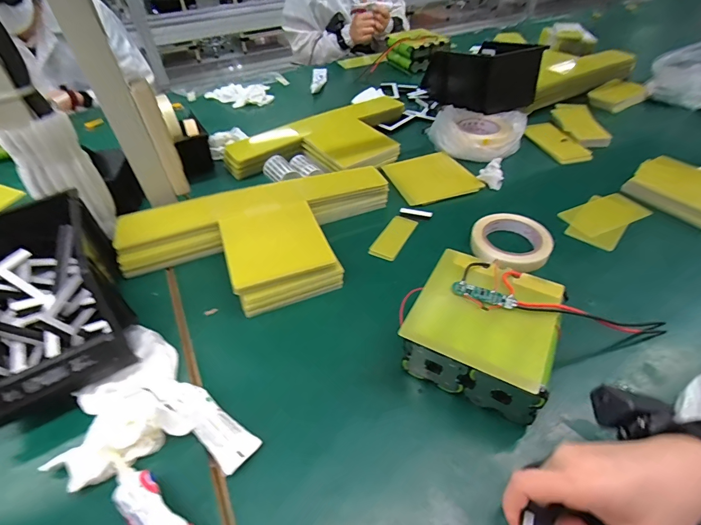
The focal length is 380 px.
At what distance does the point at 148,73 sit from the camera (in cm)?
111.1

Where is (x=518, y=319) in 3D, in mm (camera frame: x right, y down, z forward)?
(172, 58, 390)

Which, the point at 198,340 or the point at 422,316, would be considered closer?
the point at 422,316

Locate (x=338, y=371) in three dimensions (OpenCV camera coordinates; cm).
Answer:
(-1.3, 12.3, 42.7)

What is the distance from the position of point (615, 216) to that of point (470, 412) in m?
0.44

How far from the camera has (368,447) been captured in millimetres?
366

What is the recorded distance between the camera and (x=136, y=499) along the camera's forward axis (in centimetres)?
31.9

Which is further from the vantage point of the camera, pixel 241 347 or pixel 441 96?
pixel 441 96

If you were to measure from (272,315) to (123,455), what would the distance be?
206 mm

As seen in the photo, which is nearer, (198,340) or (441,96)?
(198,340)

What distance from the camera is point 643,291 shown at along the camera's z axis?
1.603 feet

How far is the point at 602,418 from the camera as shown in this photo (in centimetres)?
32.5

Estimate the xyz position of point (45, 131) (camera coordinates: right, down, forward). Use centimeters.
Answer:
(-37.5, -16.1, 46.6)

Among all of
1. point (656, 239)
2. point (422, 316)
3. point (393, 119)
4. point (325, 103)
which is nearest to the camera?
point (422, 316)

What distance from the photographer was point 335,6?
3.776 feet

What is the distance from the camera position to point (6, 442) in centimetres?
40.4

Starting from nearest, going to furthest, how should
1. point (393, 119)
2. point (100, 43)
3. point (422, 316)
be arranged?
point (422, 316), point (100, 43), point (393, 119)

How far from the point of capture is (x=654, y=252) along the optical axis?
21.38 inches

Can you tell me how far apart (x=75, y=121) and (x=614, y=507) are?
1182mm

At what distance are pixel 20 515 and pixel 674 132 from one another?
1.28m

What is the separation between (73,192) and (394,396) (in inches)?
19.01

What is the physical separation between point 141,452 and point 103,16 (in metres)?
1.13

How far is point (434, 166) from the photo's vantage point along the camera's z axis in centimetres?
73.5
